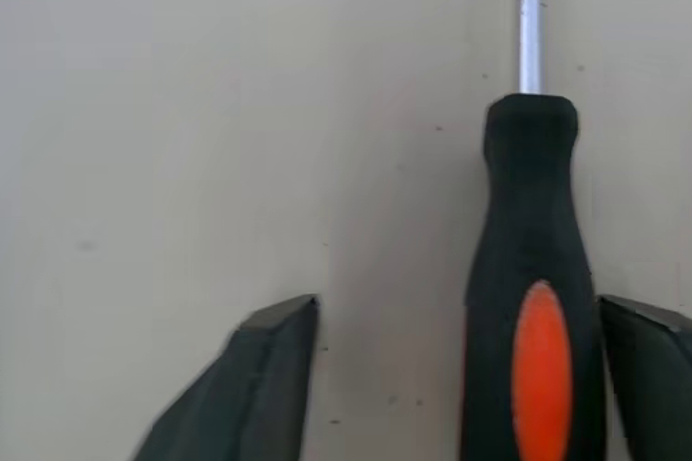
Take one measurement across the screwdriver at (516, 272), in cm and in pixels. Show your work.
Physical size ≈ 2.0 cm
Edges: (471, 271), (590, 276)
Size in pixels = sqrt((590 - 471)^2 + (276 - 271)^2) = 119 px
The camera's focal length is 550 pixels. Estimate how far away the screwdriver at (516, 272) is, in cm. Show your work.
Distance from the camera = focal length * physical size / size in pixels = 550 * 2.0 / 119 = 9.2 cm
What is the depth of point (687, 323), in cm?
8.1
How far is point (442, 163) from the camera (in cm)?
11.6
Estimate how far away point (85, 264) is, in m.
0.111
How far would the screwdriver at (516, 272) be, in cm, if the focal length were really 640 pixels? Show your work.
Distance from the camera = focal length * physical size / size in pixels = 640 * 2.0 / 119 = 10.8 cm
